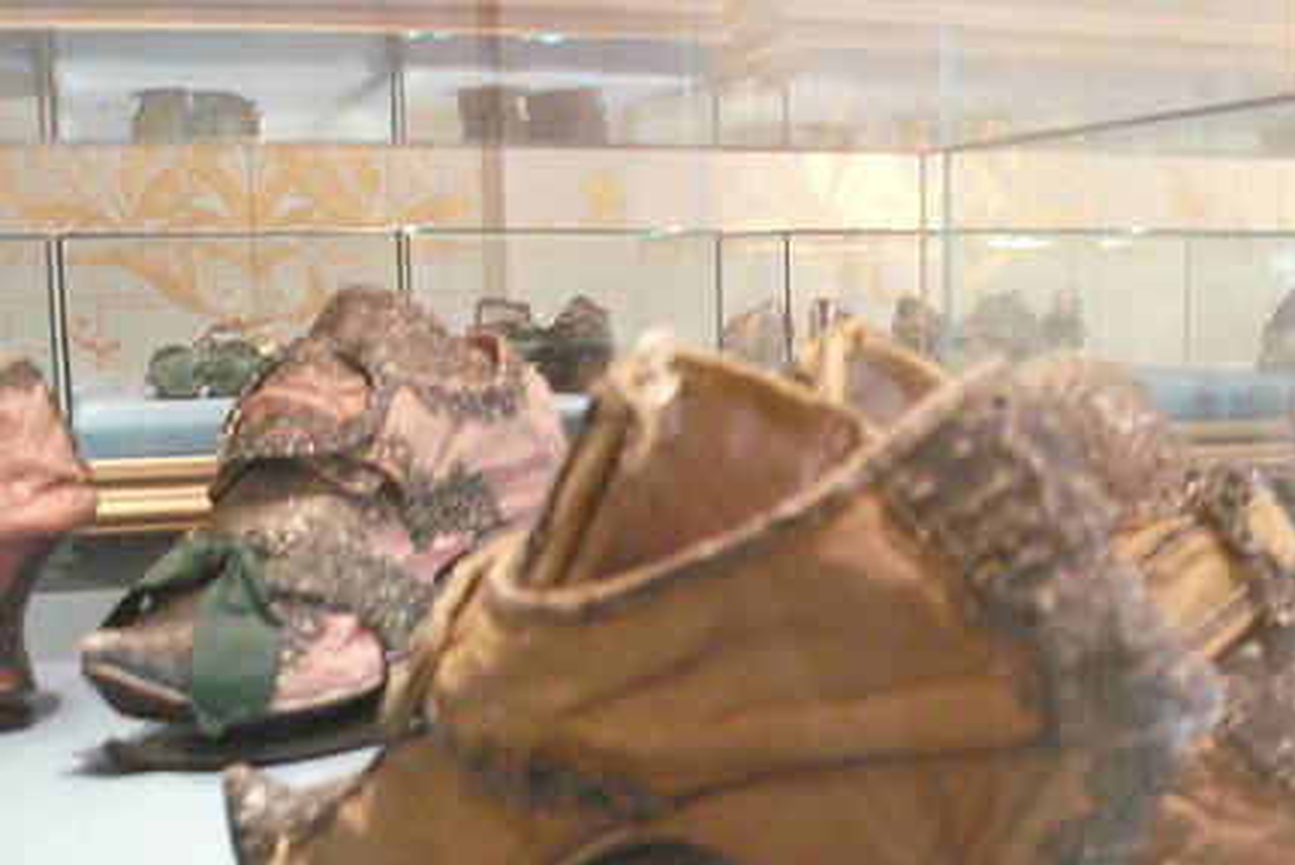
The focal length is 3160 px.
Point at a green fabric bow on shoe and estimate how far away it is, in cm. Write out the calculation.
Pixel: (218, 628)
Opposite edges: (188, 537), (248, 721)
Size in pixels = √((248 − 188)² + (721 − 537)²) = 194 px
Actual size ≈ 6.4 cm
Depth = focal length × actual size ÷ size in pixels = 3160 × 6.4 ÷ 194 = 104.2 cm
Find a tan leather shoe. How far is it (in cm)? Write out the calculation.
Pixel: (772, 745)
Opposite edges: (230, 800), (1215, 700)
Size in pixels = √((1215 − 230)² + (800 − 700)²) = 990 px
Actual size ≈ 21.0 cm
Depth = focal length × actual size ÷ size in pixels = 3160 × 21.0 ÷ 990 = 67.0 cm
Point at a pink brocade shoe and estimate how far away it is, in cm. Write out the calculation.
Pixel: (329, 528)
Opposite edges: (161, 764), (498, 336)
Size in pixels = √((498 − 161)² + (764 − 336)²) = 545 px
Actual size ≈ 18.7 cm
Depth = focal length × actual size ÷ size in pixels = 3160 × 18.7 ÷ 545 = 108.4 cm
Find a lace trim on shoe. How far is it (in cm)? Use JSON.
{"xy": [1079, 685], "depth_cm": 64.6}
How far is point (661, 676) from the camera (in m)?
0.673
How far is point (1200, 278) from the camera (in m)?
1.105
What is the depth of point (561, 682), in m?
0.687
